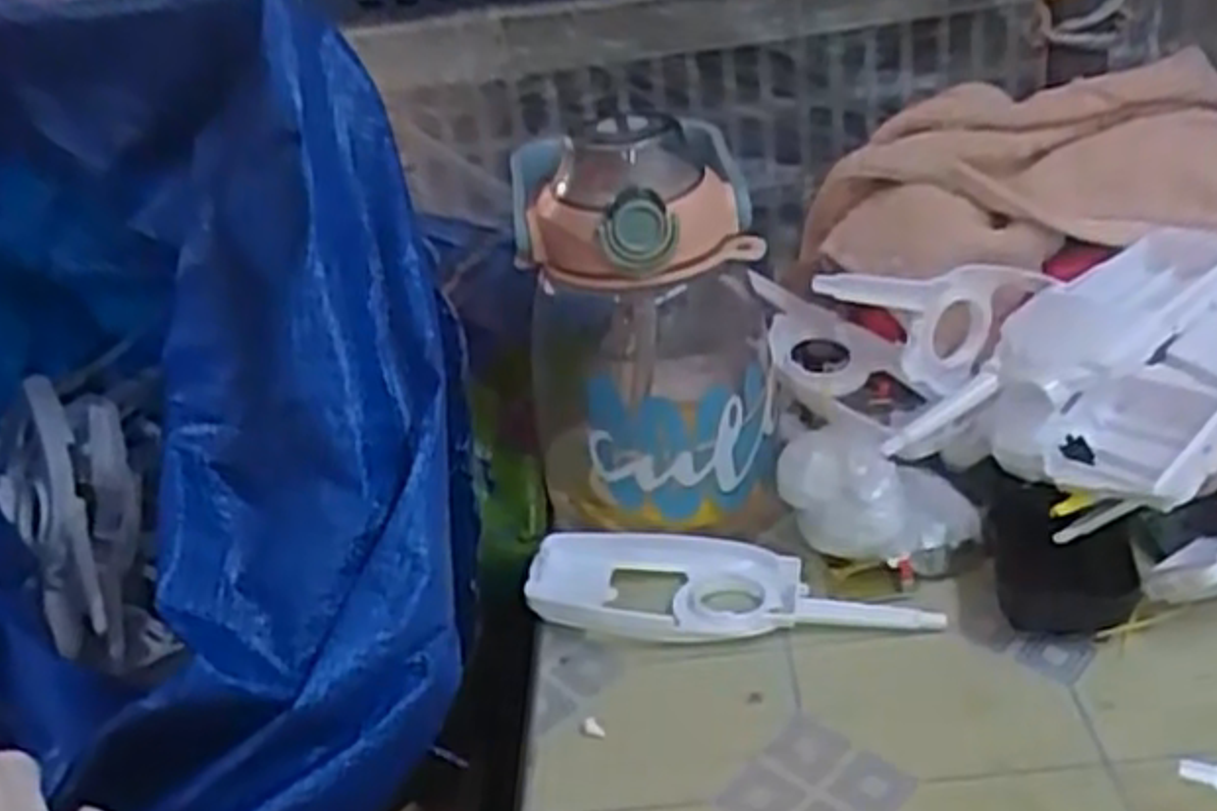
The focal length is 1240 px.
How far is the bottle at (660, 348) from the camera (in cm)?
55.8
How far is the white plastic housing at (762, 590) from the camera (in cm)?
51.5
